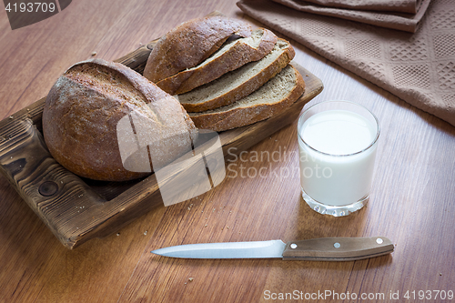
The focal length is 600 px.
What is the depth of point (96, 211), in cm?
57.3
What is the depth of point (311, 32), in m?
0.802
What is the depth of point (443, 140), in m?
0.662
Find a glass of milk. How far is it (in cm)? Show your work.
Location: (337, 156)
Endpoints: (335, 216), (339, 101)
Size in pixels = sqrt((339 - 335)^2 + (216 - 101)^2) = 115 px
True size: about 10.6 cm
Distance = focal length * true size / size in pixels = 600 * 10.6 / 115 = 55.3 cm
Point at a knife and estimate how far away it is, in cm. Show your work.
Location: (288, 249)
Endpoints: (151, 251), (393, 247)
Size in pixels = sqrt((393 - 151)^2 + (251 - 247)^2) = 242 px
True size: about 23.0 cm
Distance = focal length * true size / size in pixels = 600 * 23.0 / 242 = 57.0 cm
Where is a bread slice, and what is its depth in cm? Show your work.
Location: (221, 62)
Endpoints: (164, 90), (275, 35)
Size in pixels = sqrt((275 - 164)^2 + (90 - 35)^2) = 124 px
True size: about 13.6 cm
Distance = focal length * true size / size in pixels = 600 * 13.6 / 124 = 65.8 cm
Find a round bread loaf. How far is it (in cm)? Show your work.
Location: (114, 123)
Endpoints: (45, 108), (194, 139)
Size in pixels = sqrt((194 - 45)^2 + (139 - 108)^2) = 152 px
True size: about 15.3 cm
Distance = focal length * true size / size in pixels = 600 * 15.3 / 152 = 60.4 cm
